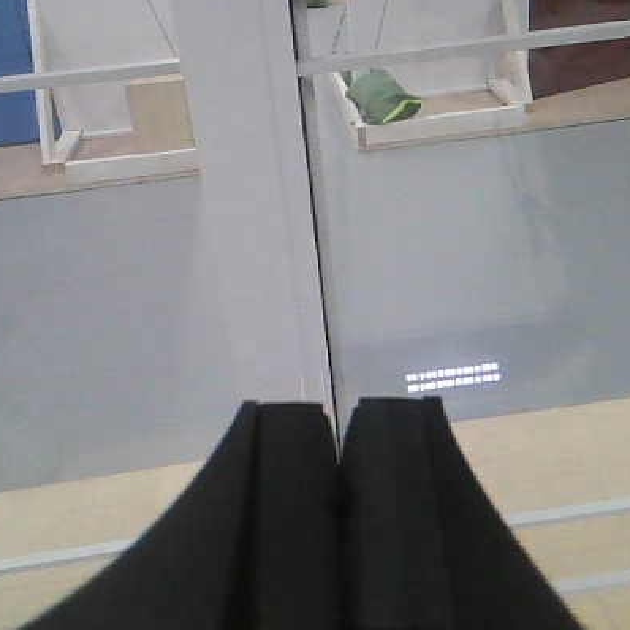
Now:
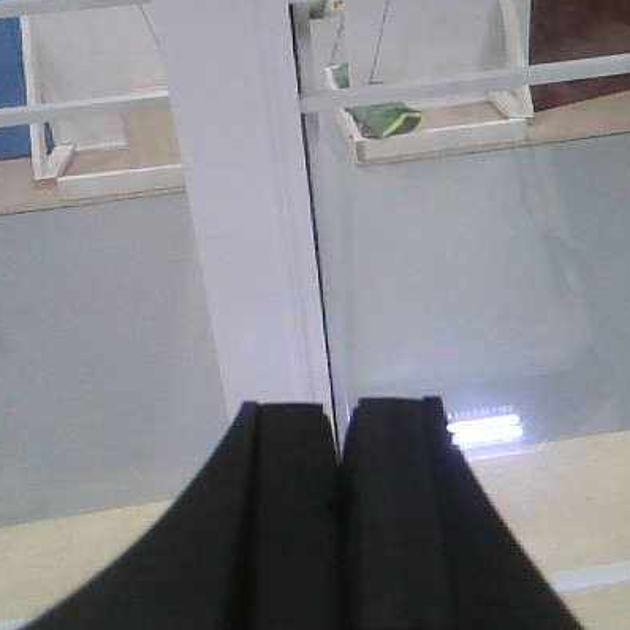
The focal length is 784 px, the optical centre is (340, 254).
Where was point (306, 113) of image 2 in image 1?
[302, 76]
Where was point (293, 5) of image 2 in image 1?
out of view
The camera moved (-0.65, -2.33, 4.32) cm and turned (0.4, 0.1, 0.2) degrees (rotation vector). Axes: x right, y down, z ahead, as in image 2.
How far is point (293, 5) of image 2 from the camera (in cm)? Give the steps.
Same point in image 1: out of view, so can't triangulate
Estimated depth ≈ 44.8 cm
